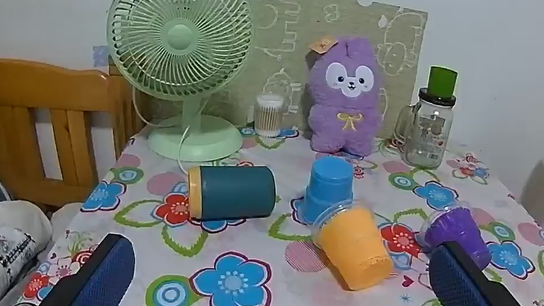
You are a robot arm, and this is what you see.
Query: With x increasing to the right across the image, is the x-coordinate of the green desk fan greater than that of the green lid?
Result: No
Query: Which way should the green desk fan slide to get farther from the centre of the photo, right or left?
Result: Left
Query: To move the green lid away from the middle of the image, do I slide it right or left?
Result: Right
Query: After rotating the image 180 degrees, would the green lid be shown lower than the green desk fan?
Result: No
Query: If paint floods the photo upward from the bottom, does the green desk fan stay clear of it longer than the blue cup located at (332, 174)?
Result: Yes
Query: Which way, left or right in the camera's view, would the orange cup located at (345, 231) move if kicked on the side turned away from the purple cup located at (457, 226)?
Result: Right
